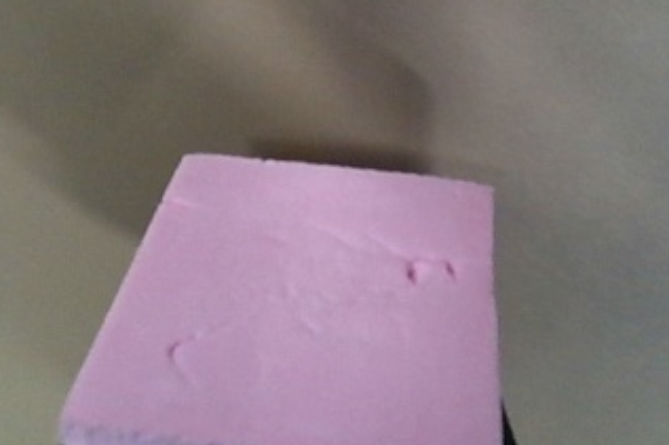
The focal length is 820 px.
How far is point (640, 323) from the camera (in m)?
0.195
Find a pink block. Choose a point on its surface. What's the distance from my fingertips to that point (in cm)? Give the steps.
Where the fingertips would meet: pixel (305, 436), depth ≈ 16.4 cm
Pink block: pixel (281, 412), depth ≈ 11.4 cm
Forward = object depth - fingertip depth = 11.4 - 16.4 = -5.0 cm
Right of the fingertips ≈ 0.0 cm
Down from the fingertips ≈ -2.2 cm
Distance = sqrt(forward^2 + right^2 + down^2) = sqrt((-5.0)^2 + 0.0^2 + (-2.2)^2) = 5.5 cm
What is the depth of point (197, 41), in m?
0.175
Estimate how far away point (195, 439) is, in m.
0.110
